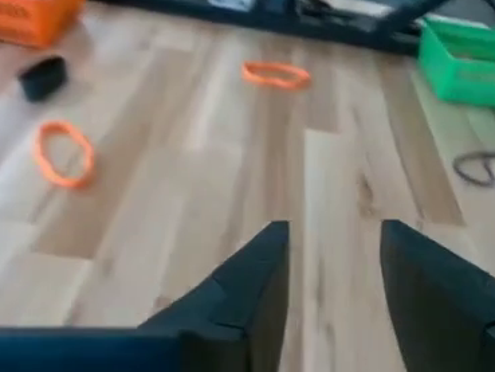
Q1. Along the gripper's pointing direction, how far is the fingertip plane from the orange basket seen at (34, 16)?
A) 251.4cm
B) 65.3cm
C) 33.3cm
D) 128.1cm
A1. C) 33.3cm

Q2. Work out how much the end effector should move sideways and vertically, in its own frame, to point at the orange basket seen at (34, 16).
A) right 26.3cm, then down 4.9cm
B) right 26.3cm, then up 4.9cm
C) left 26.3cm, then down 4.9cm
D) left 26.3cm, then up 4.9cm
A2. D) left 26.3cm, then up 4.9cm

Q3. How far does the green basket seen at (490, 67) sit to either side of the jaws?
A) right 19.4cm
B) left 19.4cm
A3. A) right 19.4cm

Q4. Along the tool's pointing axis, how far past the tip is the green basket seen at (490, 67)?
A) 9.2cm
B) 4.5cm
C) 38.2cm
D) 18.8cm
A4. C) 38.2cm

